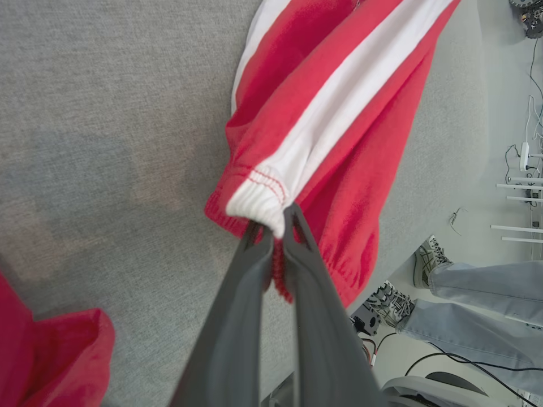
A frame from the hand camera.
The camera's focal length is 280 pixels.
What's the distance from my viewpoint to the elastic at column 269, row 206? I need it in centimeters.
9.7
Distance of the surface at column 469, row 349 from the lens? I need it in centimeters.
65.5
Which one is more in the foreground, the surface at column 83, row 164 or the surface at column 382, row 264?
surface at column 83, row 164
